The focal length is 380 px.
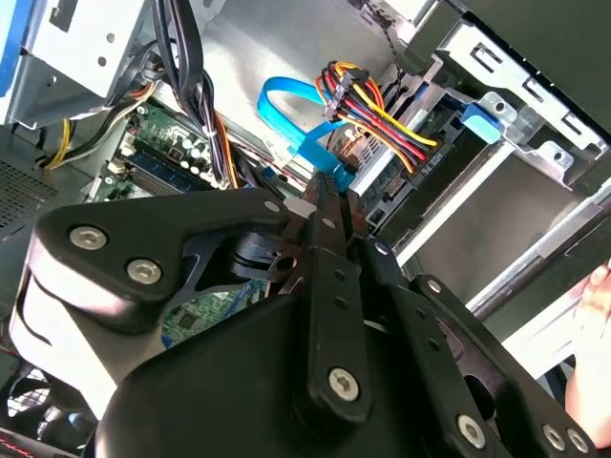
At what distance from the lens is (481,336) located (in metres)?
0.107

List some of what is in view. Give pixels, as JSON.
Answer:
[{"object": "flat blue data cable", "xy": [268, 106]}]

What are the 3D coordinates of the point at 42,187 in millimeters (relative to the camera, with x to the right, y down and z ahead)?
(-207, -30, 296)

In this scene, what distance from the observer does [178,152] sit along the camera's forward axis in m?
0.308

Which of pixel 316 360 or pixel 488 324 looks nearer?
pixel 316 360

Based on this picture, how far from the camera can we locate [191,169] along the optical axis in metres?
0.312

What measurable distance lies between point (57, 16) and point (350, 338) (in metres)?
0.158

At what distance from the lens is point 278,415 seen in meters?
0.063

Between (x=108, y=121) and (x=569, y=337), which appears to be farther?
(x=569, y=337)

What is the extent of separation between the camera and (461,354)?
106 mm

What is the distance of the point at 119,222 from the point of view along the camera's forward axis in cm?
8.0

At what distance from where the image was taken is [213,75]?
0.303 m

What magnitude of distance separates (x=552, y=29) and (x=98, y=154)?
33.2 cm

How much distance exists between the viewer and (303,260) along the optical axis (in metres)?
0.106

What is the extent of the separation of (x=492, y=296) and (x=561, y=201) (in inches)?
2.39

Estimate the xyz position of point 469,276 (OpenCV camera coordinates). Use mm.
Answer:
(103, 32, 236)

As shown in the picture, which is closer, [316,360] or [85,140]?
[316,360]

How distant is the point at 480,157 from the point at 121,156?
26.0 centimetres
